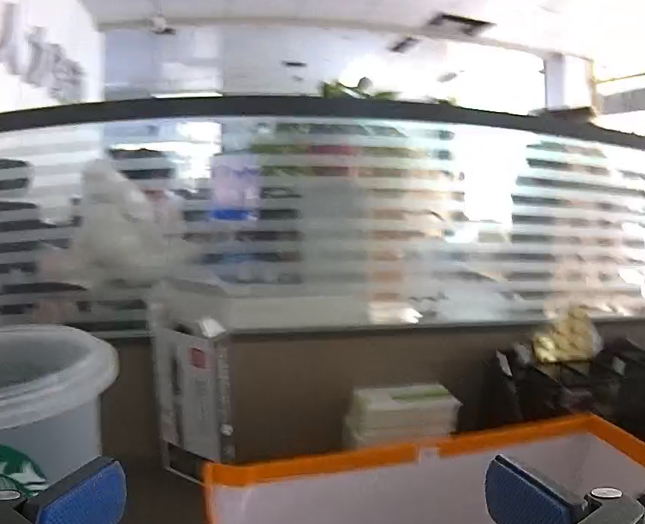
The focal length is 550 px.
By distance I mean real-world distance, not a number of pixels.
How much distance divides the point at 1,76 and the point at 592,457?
286.6 centimetres

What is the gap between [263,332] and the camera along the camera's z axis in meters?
0.514

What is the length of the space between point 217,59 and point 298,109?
472.3 cm

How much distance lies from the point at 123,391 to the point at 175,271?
12.5 centimetres

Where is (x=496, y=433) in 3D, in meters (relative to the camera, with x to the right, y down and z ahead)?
(0.118, 0.114, 0.349)

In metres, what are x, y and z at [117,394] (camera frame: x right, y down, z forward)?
(-0.195, 0.123, 0.491)

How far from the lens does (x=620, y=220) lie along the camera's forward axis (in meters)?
0.577

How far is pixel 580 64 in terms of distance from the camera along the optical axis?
5.173m

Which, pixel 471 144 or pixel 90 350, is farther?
pixel 471 144

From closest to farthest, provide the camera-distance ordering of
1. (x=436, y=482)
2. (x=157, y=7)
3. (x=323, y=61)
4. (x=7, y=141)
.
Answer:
1. (x=436, y=482)
2. (x=7, y=141)
3. (x=157, y=7)
4. (x=323, y=61)

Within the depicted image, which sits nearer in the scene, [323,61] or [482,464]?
[482,464]

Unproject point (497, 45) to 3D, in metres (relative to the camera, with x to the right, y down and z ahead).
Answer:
(1.752, -2.211, 5.099)

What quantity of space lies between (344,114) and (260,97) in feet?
0.258

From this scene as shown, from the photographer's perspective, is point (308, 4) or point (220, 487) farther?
point (308, 4)

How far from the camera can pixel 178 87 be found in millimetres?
4767

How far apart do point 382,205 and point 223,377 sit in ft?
0.721

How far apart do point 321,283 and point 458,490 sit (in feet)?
0.799

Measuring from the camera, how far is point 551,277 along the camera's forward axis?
22.39 inches

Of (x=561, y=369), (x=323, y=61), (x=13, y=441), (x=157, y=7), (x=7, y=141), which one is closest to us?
(x=13, y=441)

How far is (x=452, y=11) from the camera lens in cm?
438.8

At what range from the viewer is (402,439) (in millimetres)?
489

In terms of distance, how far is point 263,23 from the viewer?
4728mm

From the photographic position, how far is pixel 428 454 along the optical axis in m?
0.336
